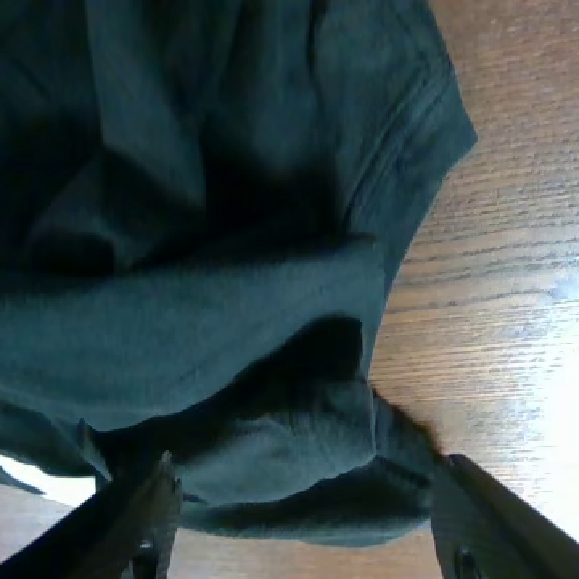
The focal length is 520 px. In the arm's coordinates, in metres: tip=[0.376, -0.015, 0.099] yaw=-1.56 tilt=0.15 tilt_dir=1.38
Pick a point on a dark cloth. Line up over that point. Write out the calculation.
Dark cloth: pixel (118, 182)
Spot straight below the gripper: (342, 304)
Error right in the image ≈ -0.068 m
Error up in the image ≈ 0.037 m
Image right, in the arm's axes = (cos(yaw), sin(yaw)) = (cos(-1.56), sin(-1.56)) = (0.011, -1.000)
Image up, in the arm's axes = (-sin(yaw), cos(yaw)) = (1.000, 0.011)
Move = error right · image right + error up · image up = -0.068 · (0.011, -1.000) + 0.037 · (1.000, 0.011) = (0.036, 0.068) m
Goal = tip + move = (0.376, -0.015) + (0.036, 0.068) = (0.412, 0.053) m
Distance to move = √(0.036² + 0.068²) = 0.077 m
Lined up before moving (within 0.02 m)? 0.077 ≥ 0.02, so no
